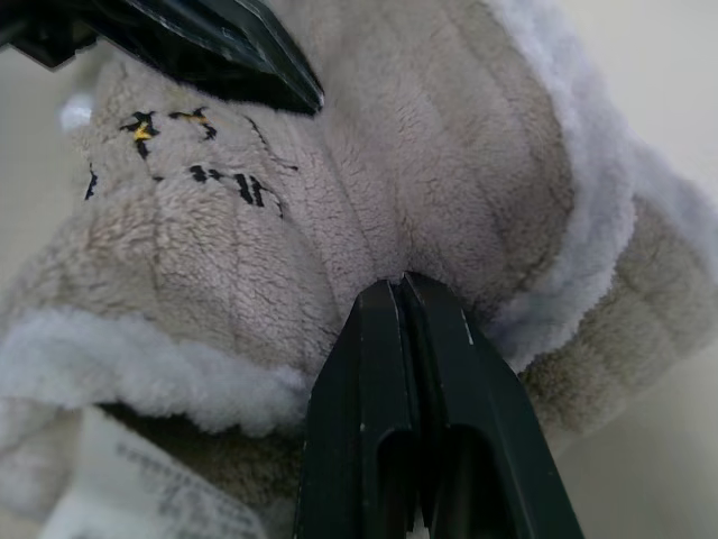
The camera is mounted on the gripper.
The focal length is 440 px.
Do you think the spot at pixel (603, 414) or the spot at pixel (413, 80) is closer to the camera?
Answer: spot at pixel (603, 414)
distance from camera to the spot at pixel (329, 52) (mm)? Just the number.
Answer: 117
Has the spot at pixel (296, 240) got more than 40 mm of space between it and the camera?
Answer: Yes
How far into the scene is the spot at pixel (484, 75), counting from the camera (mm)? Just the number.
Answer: 93
